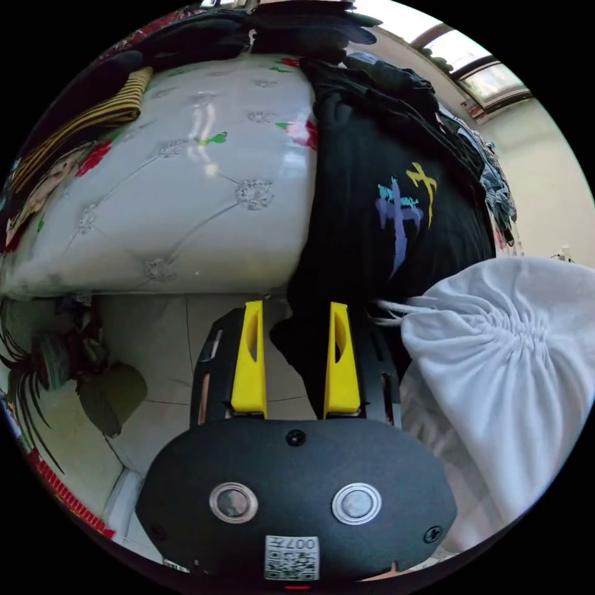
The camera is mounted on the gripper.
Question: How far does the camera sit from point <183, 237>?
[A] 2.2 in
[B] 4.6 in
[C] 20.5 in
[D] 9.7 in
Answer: B

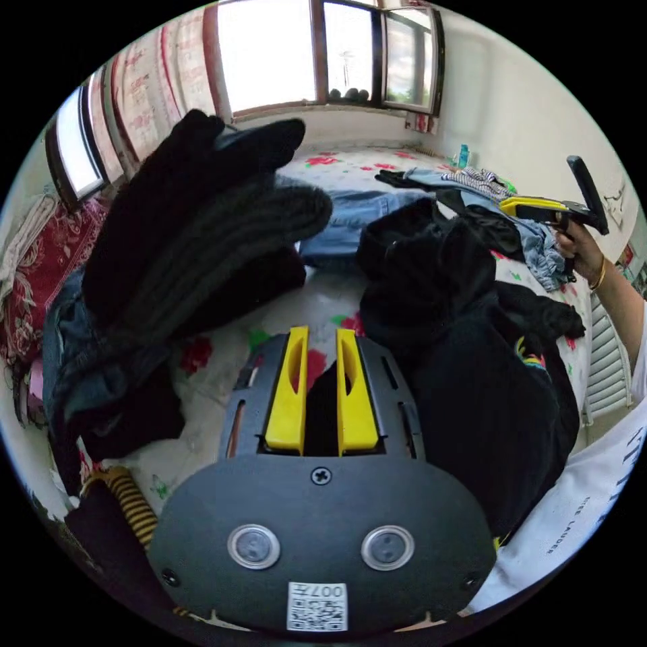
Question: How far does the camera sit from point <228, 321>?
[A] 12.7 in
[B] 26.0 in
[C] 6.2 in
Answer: A

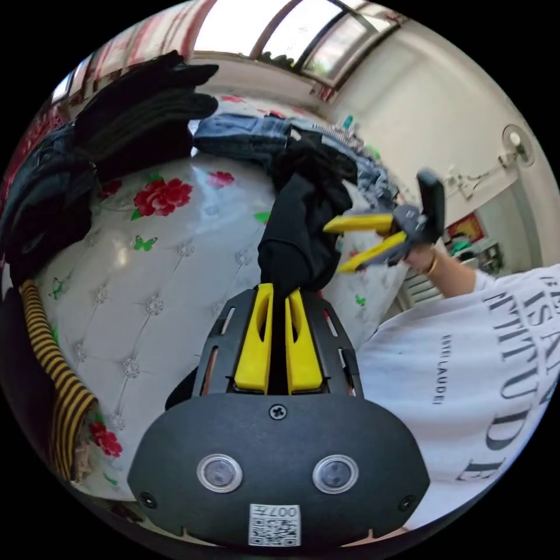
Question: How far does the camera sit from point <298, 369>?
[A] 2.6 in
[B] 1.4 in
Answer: A

